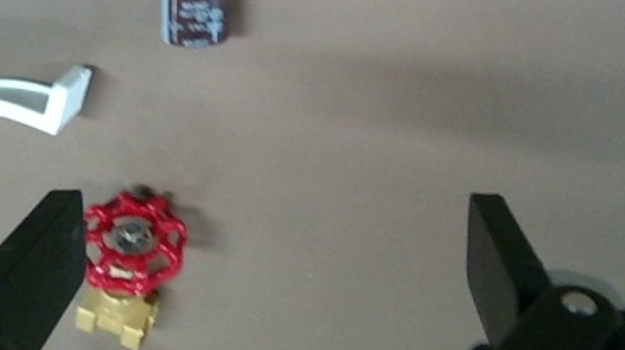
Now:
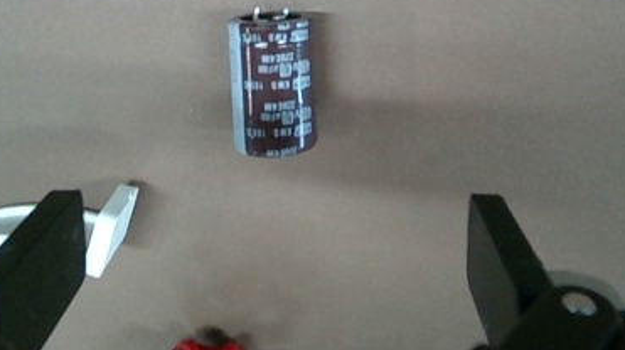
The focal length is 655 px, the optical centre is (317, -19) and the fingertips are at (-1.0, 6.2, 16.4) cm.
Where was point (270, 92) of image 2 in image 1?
out of view
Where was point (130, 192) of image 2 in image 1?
[83, 72]
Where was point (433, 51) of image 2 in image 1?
out of view
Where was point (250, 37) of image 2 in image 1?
out of view
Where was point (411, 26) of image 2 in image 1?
out of view
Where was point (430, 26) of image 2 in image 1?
out of view
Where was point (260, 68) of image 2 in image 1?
out of view
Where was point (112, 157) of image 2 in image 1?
[71, 45]
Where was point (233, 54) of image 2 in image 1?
out of view
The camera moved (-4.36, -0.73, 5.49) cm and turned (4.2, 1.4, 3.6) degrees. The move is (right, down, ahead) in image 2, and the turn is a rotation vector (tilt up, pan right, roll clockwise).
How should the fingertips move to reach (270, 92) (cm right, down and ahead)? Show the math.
Same point in image 1: out of view, so can't triangulate
Depth by eye: about 21.7 cm
Right of the camera = (x - centre x) * depth / focal length = (270 - 317) * 21.7 / 655 = -1.6 cm
Down from the camera = (y - centre y) * depth / focal length = (92 - (-19)) * 21.7 / 655 = 3.7 cm
From the fingertips = (right, down, depth) - fingertips = (-1.6, 3.7, 21.7) - (-1.0, 6.2, 16.4) = (-0.6, -2.5, 5.3) cm
If I closed now, would that point be between the fingertips? no
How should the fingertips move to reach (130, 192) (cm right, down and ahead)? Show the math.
Same point in image 1: (83, 72)
Lens distortion: small
With the camera's turn undone = (83, 72) rotated by (-4.2, -1.4, -3.6) degrees = (69, 138)
Disparity in x = 69 - 130 = -61 px
Pixels from centre = 69 - 317 = -248 px
Depth = (focal length * move right - pixels from centre * move ahead) / disparity = (655 * (-4.36) - (-248) * 5.49) / (-61) = (-2855.8 - (-1361.52)) / (-61) = -1494.28 / (-61) = 24.5 cm
Right of the camera = (x - centre x) * depth / focal length = (130 - 317) * 24.5 / 655 = -7.0 cm
Down from the camera = (y - centre y) * depth / focal length = (192 - (-19)) * 24.5 / 655 = 7.9 cm
From the fingertips = (right, down, depth) - fingertips = (-7.0, 7.9, 24.5) - (-1.0, 6.2, 16.4) = (-6.0, 1.7, 8.1) cm
If I closed now, would that point be between the fingertips? no
